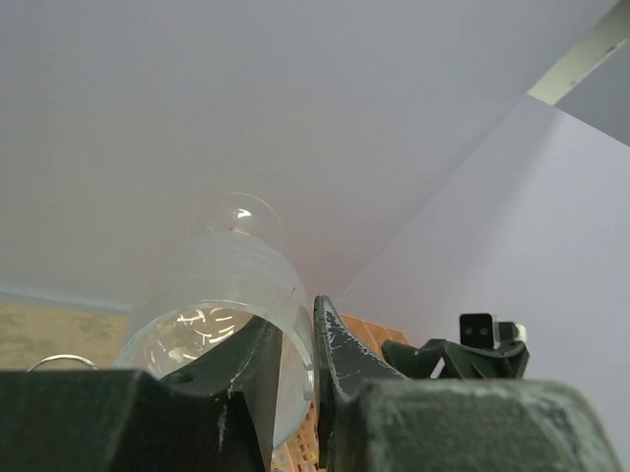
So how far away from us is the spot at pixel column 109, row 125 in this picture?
Around 58.9 cm
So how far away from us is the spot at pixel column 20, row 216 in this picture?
Around 61.7 cm
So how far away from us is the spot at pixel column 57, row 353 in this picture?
Around 64.8 cm
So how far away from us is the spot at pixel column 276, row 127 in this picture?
Around 71.2 cm
